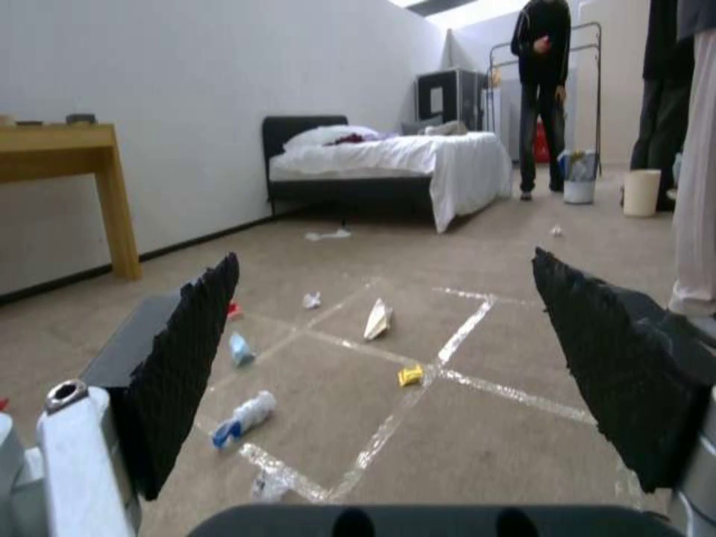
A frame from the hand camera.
The camera sees the spot at (146, 71) at a depth of 2.89m.
Relative to the camera, the spot at (604, 47) sits at a depth of 5.21m.
Straight-line distance, the spot at (159, 234) to the spot at (218, 235): 0.54m.
